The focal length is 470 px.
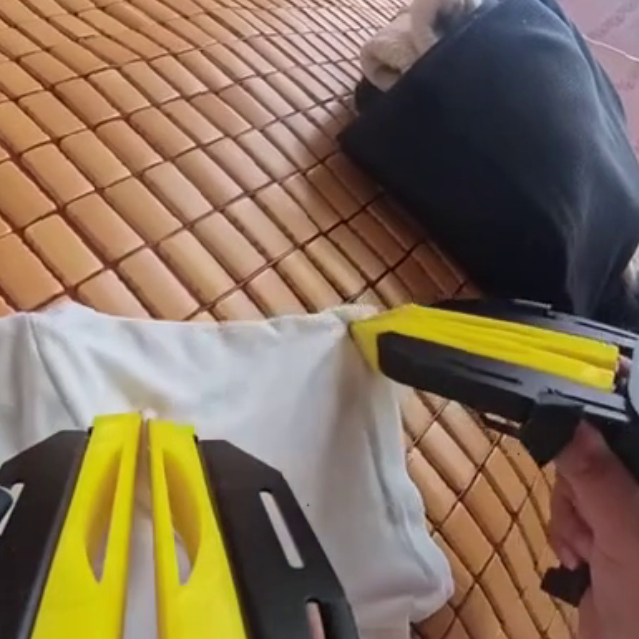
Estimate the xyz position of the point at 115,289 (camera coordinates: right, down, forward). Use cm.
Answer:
(-10.6, -1.9, 23.3)

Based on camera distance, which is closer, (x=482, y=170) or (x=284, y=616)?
(x=284, y=616)

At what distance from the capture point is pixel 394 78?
38.6 centimetres

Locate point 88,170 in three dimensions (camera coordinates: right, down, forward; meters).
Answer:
(-0.135, -0.098, 0.262)

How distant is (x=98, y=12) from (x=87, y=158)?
20.2 centimetres

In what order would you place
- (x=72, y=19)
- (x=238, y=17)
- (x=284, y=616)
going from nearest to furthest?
1. (x=284, y=616)
2. (x=72, y=19)
3. (x=238, y=17)

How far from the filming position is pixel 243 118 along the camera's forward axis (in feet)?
1.178

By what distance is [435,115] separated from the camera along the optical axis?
0.330 m

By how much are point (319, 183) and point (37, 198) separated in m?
0.205

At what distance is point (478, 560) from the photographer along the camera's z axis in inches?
11.58

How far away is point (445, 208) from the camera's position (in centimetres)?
37.3

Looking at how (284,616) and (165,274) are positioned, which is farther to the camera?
(165,274)

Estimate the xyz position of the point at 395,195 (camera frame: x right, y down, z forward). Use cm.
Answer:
(6.5, -10.0, 38.8)

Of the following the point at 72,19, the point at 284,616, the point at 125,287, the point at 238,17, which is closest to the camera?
the point at 284,616

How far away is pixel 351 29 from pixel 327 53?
114mm

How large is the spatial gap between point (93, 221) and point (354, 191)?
0.209 m

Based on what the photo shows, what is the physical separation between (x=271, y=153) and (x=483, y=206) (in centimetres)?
16.1

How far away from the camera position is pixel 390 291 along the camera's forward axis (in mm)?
348

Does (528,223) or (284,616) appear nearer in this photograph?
(284,616)

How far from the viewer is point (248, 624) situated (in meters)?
0.064

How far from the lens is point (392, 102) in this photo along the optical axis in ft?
1.121

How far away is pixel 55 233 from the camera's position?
231mm

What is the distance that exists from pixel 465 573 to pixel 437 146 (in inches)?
11.40
